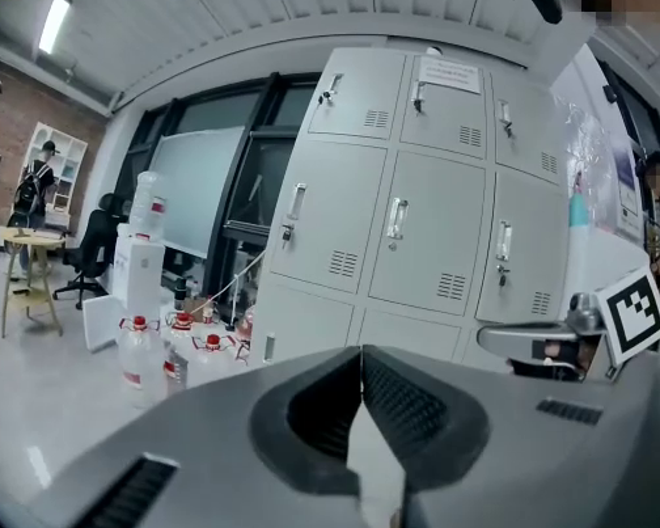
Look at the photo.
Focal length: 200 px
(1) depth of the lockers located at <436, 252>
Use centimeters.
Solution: ~46.0 cm
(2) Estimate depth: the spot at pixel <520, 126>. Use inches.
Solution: ~14.5 in
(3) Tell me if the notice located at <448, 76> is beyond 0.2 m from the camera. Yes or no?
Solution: yes
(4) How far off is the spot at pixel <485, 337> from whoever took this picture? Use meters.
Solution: ~0.167 m
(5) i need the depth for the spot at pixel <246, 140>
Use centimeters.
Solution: ~143.0 cm
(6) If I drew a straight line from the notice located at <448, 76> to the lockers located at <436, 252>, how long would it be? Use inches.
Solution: ~24.4 in
